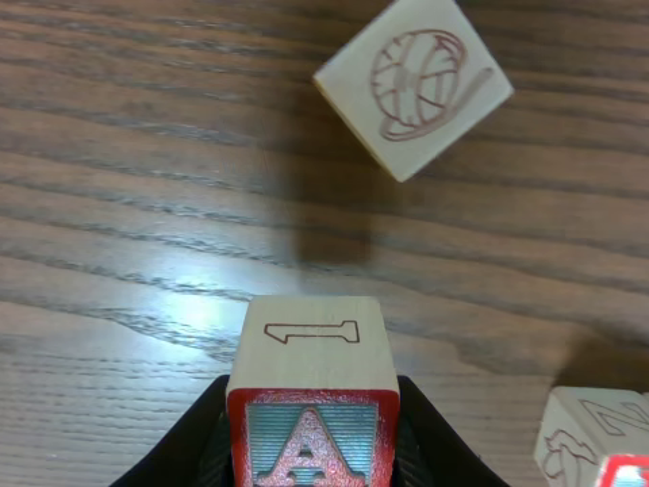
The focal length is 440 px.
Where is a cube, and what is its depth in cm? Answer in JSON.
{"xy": [313, 386], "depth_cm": 7.6}
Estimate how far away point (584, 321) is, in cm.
13.8
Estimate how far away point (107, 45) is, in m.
0.115
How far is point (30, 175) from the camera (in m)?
0.126
